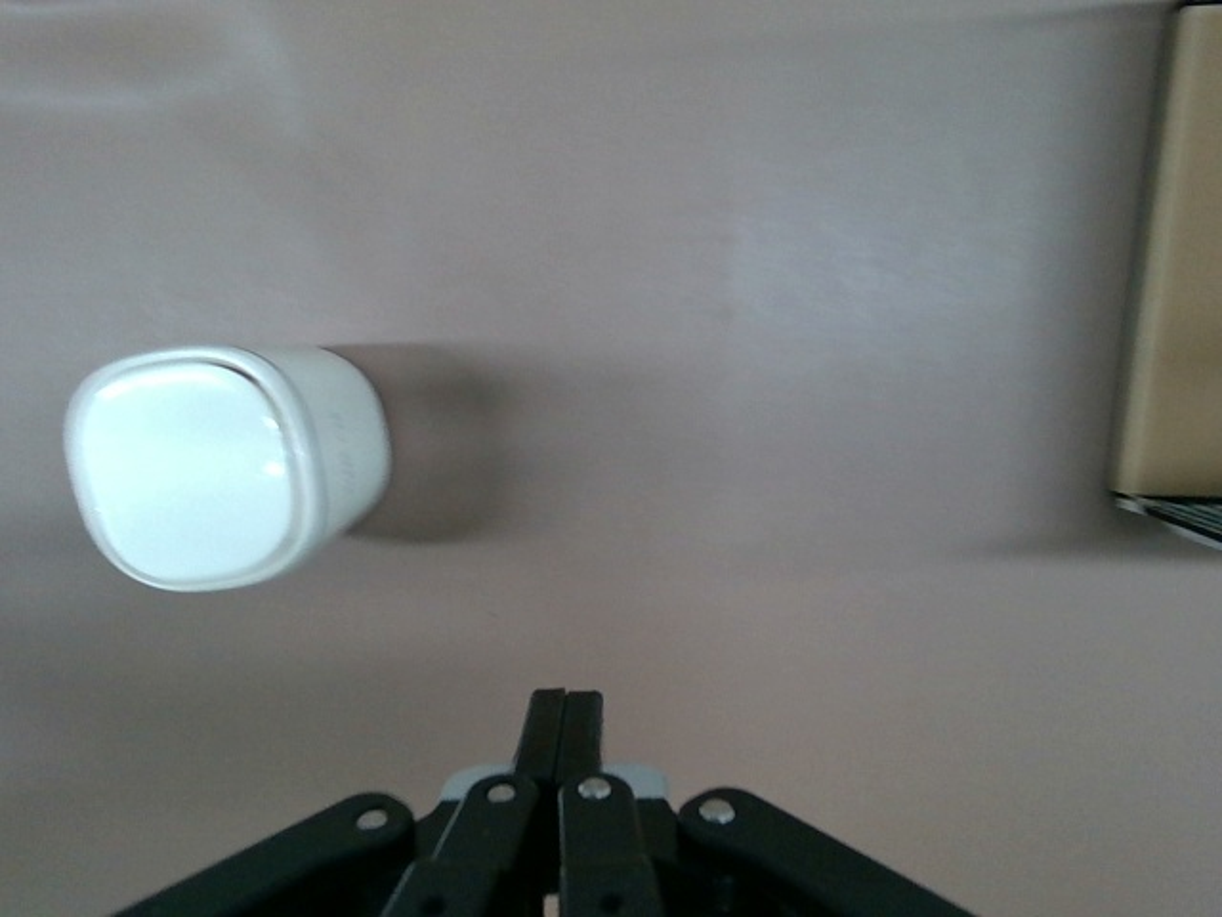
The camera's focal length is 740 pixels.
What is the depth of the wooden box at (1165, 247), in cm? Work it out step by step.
Physical size: about 27.5 cm
Opposite edges: (1165, 67), (1165, 522)
Apparent size = 522 - 67 = 455 px
Distance = focal length * physical size / apparent size = 740 * 27.5 / 455 = 44.7 cm
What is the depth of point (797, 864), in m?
0.090
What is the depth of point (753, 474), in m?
0.505
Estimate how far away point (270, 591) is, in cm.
54.4
